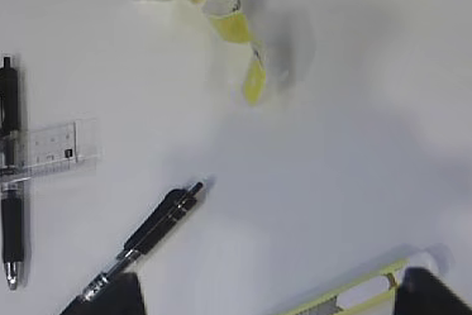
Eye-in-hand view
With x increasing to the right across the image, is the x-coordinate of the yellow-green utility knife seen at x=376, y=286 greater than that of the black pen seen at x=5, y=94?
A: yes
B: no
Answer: A
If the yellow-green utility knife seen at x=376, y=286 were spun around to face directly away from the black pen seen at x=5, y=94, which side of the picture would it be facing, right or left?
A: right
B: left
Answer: A
